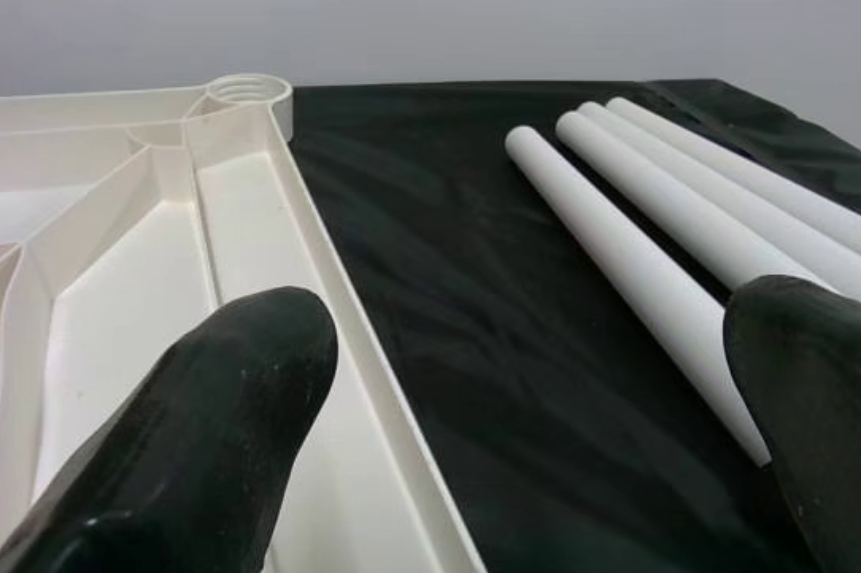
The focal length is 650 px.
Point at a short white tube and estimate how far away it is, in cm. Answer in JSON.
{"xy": [671, 303], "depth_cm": 26.2}
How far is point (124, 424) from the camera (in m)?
0.062
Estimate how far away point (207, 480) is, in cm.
6.2
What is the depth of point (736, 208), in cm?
34.3
